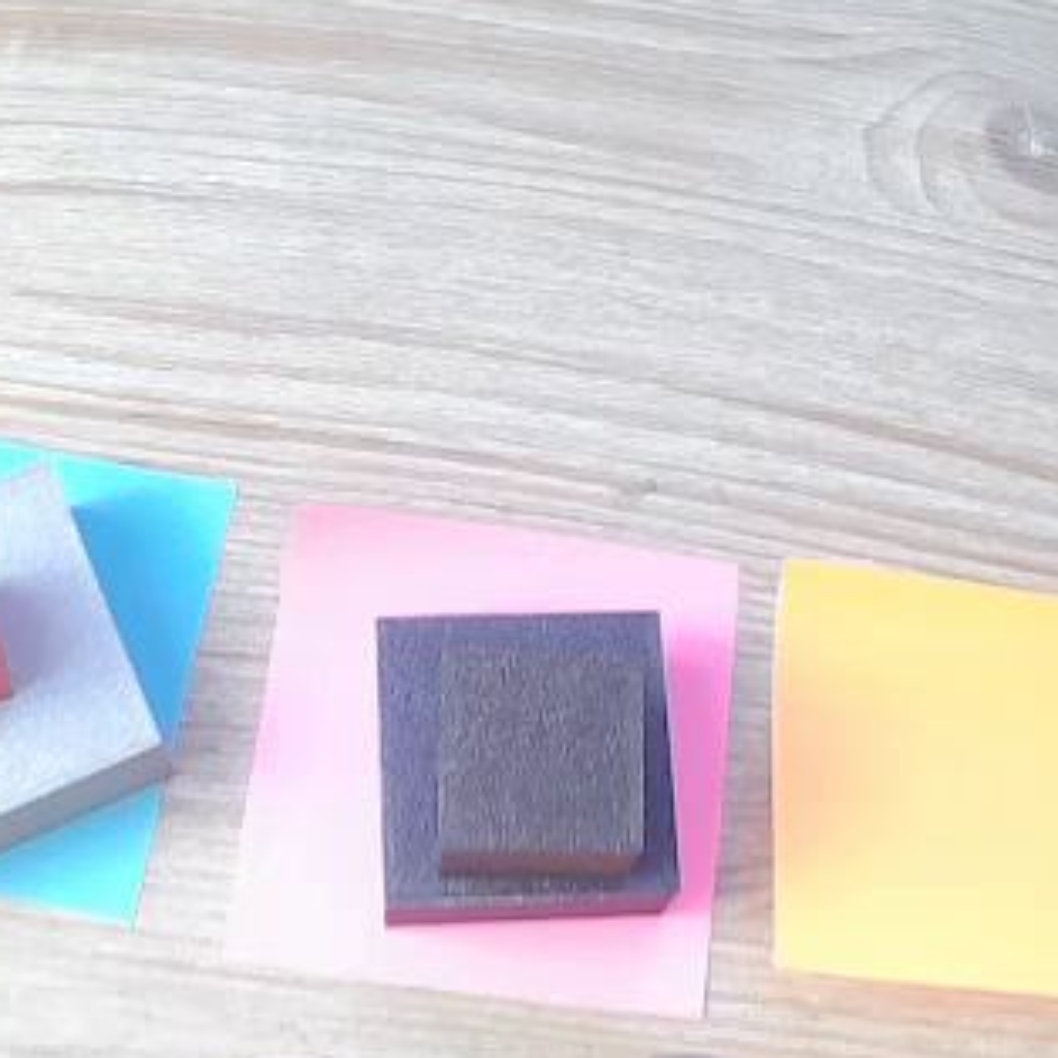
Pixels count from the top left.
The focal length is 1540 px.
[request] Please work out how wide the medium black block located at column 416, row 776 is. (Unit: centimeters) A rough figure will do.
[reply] About 6 centimeters.
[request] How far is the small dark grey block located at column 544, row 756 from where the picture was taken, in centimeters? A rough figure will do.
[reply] I'd say 31 centimeters.
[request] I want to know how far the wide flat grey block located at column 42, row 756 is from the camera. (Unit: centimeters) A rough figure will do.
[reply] It's about 32 centimeters away.
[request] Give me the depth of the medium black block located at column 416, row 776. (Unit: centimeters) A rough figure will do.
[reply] Looks like 32 centimeters.
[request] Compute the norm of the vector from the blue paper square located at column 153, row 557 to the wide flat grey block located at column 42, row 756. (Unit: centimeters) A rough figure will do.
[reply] Close to 6 centimeters.
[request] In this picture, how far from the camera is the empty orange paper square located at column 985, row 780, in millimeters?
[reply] Looks like 343 millimeters.
